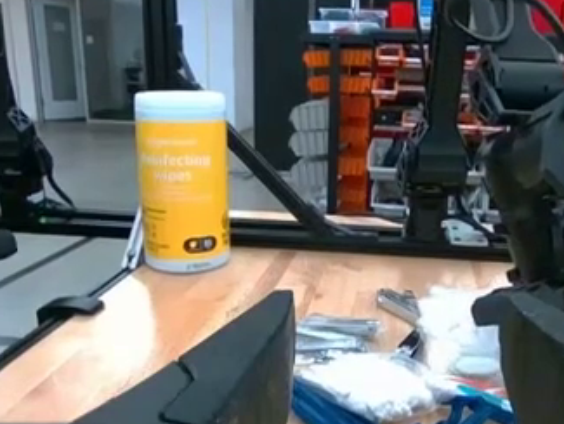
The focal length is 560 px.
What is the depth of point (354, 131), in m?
2.828
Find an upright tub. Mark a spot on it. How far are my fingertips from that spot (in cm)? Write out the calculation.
Where the fingertips would meet: at (394, 311), depth ~ 10.9 cm
Upright tub: at (181, 178), depth ~ 66.0 cm
Forward = object depth - fingertip depth = 66.0 - 10.9 = 55.1 cm
Right of the fingertips ~ -19.7 cm
Down from the fingertips ~ -6.3 cm
Distance = sqrt(forward**2 + right**2 + down**2) = sqrt(55.1**2 + (-19.7)**2 + (-6.3)**2) = 58.9 cm
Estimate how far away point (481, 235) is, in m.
0.795
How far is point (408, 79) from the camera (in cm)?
269.0
